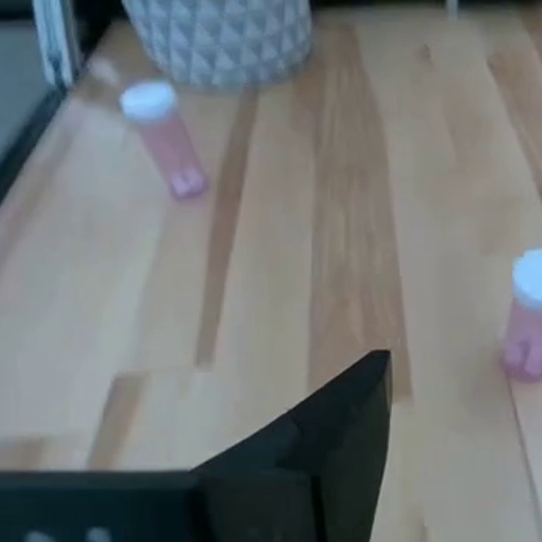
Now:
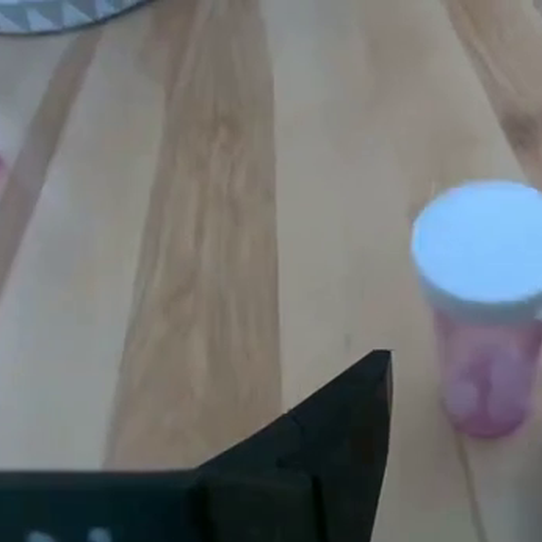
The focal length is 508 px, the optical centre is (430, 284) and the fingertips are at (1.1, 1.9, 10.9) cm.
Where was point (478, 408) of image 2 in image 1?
[521, 363]
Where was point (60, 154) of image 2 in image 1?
[248, 182]
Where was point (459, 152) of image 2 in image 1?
[511, 210]
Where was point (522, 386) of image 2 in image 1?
out of view
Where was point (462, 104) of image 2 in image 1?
[514, 176]
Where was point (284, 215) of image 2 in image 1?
[401, 241]
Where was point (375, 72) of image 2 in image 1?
[455, 147]
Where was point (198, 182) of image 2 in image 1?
[343, 212]
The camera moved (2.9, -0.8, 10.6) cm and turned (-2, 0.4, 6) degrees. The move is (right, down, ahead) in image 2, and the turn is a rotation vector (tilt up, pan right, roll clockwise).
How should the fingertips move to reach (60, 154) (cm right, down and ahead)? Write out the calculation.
Same point in image 1: (248, 182)
Lens distortion: small
With the camera's turn undone = (248, 182) rotated by (2, -0.4, -6) degrees = (232, 183)
Disparity in x = 232 − 60 = 172 px
Pixels from centre = 232 − 430 = -198 px
Depth = (focal length × move right − pixels from centre × move ahead) / disparity = (508 × 2.9 − (-198) × 10.6) / 172 = (1473.2 − (-2098.8)) / 172 = 3572 / 172 = 20.8 cm
Right of the camera ≈ -15.4 cm
Down from the camera ≈ -5.4 cm
From the fingertips = (right, down, depth) − fingertips = (-15.4, -5.4, 20.8) − (1.1, 1.9, 10.9) = (-16.5, -7.3, 9.9) cm
Is that point where the fingertips would close? no
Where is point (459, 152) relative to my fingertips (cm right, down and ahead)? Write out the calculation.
Same point in image 1: (511, 210)
Lens distortion: small
With the camera's turn undone = (511, 210) rotated by (2, -0.4, -6) degrees = (499, 184)
Disparity in x = 499 − 459 = 40 px
Pixels from centre = 499 − 430 = 69 px
Depth = (focal length × move right − pixels from centre × move ahead) / disparity = (508 × 2.9 − 69 × 10.6) / 40 = (1473.2 − 731.4) / 40 = 741.8 / 40 = 18.5 cm
Right of the camera = (x − centre x) × depth / focal length = (459 − 430) × 18.5 / 508 = 1.1 cm
Down from the camera = (y − centre y) × depth / focal length = (152 − 284) × 18.5 / 508 = -4.8 cm
From the fingertips = (right, down, depth) − fingertips = (1.1, -4.8, 18.5) − (1.1, 1.9, 10.9) = (0.0, -6.7, 7.6) cm
Is that point where the fingertips would close? no
